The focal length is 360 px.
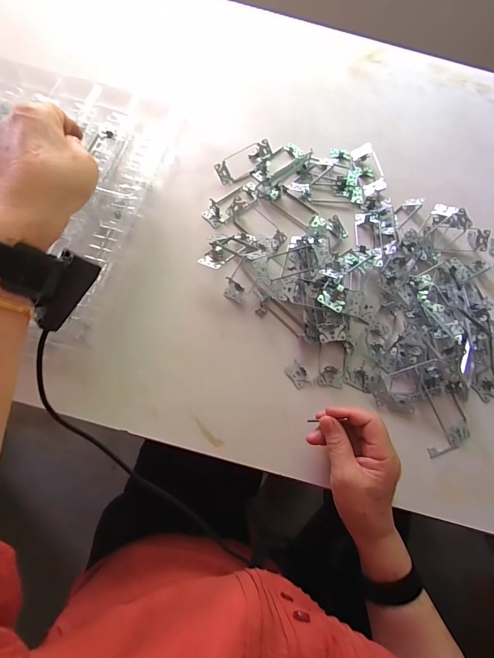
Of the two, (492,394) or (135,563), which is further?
(492,394)

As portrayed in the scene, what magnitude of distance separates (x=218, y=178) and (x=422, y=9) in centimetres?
144.6

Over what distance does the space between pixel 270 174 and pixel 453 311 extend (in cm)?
34.6

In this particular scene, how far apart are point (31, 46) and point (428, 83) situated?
0.84m

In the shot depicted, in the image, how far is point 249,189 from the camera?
572 millimetres

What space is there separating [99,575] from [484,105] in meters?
1.00

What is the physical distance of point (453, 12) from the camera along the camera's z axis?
4.261ft

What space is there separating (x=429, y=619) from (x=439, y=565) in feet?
2.50

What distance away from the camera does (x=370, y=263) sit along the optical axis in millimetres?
534

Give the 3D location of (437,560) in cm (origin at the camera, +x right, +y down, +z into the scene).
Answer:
(50.3, 61.3, 94.7)

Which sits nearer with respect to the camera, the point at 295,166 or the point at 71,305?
the point at 71,305

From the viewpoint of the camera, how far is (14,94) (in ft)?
1.54

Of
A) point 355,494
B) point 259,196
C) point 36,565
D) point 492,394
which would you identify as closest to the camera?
point 355,494

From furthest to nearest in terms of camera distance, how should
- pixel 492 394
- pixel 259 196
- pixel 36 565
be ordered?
pixel 36 565
pixel 259 196
pixel 492 394

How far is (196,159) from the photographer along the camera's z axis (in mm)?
577

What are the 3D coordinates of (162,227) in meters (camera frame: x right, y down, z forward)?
(-0.123, -0.150, 0.525)

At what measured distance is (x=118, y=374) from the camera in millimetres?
439

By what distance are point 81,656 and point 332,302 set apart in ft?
1.32

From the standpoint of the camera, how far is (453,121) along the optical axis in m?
0.66

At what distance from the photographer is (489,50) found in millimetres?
1253

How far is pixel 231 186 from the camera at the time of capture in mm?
574

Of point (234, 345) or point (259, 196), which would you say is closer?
point (234, 345)

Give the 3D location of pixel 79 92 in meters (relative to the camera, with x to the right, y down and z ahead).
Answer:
(-0.226, -0.320, 0.483)
